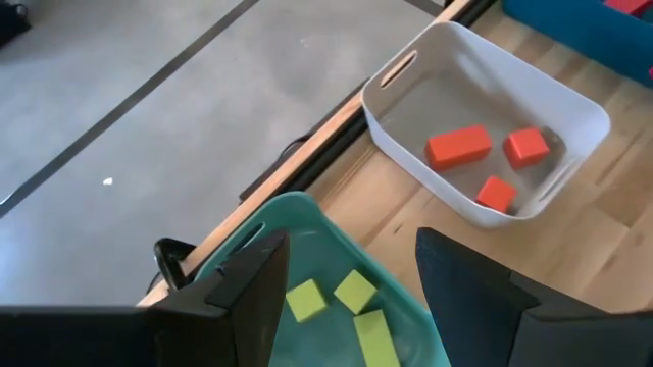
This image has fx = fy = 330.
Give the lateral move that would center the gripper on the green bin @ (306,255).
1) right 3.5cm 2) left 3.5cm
2
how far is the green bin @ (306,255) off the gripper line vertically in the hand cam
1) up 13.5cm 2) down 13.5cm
2
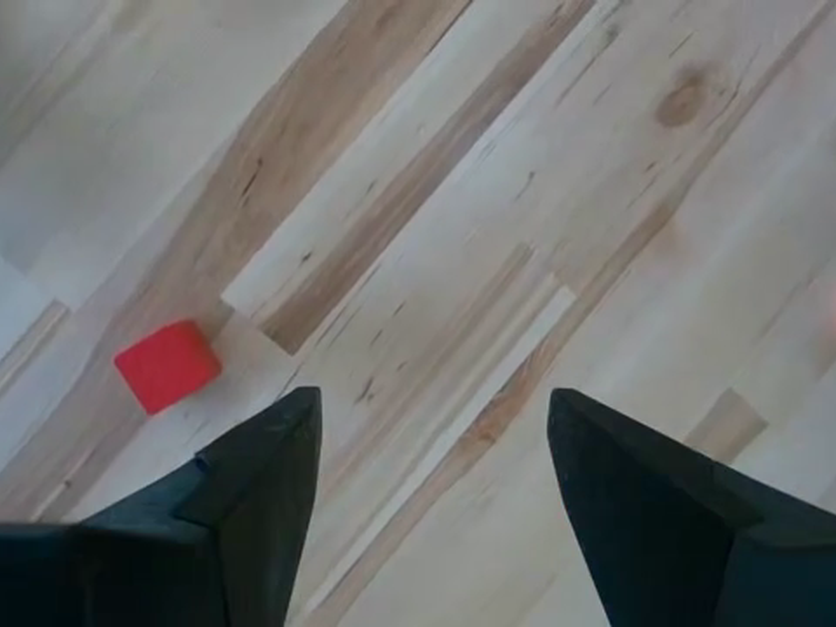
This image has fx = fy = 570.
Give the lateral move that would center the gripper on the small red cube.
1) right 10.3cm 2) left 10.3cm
2
